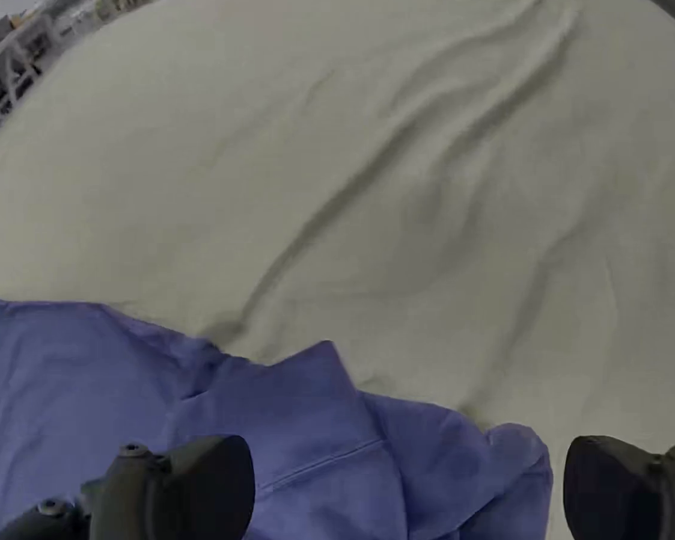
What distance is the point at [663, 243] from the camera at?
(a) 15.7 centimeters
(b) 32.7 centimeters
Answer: (a) 15.7 centimeters
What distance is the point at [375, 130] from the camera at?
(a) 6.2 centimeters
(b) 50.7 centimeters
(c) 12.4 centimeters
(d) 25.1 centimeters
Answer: (d) 25.1 centimeters
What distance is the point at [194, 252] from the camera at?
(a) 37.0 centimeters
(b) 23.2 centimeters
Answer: (b) 23.2 centimeters
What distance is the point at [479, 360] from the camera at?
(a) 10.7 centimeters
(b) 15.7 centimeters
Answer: (b) 15.7 centimeters
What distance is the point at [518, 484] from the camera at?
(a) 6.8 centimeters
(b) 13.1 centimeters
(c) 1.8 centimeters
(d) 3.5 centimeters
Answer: (b) 13.1 centimeters
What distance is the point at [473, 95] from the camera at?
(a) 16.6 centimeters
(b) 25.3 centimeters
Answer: (b) 25.3 centimeters
